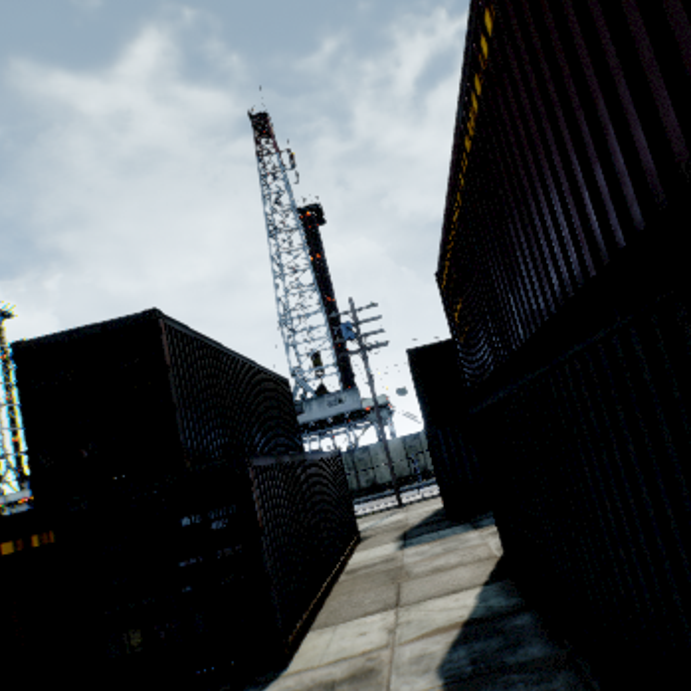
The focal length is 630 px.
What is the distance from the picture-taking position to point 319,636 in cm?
1025

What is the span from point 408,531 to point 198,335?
32.2ft

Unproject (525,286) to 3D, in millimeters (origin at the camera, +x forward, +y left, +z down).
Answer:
(5962, -1771, -574)

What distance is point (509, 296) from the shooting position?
6.71 metres

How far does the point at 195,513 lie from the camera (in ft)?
31.5

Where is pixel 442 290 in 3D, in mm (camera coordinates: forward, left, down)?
(13497, -2162, -1195)

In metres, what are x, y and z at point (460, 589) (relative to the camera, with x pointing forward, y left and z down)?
(10.69, -2.01, 4.14)

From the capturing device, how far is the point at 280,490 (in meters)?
11.5

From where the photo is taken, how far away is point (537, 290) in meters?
5.47

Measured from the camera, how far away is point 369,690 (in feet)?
23.8

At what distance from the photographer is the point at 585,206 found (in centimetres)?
385

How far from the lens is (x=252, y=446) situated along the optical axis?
16.4 metres

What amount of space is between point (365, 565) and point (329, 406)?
33.7 meters

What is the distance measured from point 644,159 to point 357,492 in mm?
43281

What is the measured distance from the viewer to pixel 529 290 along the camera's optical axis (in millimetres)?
5757
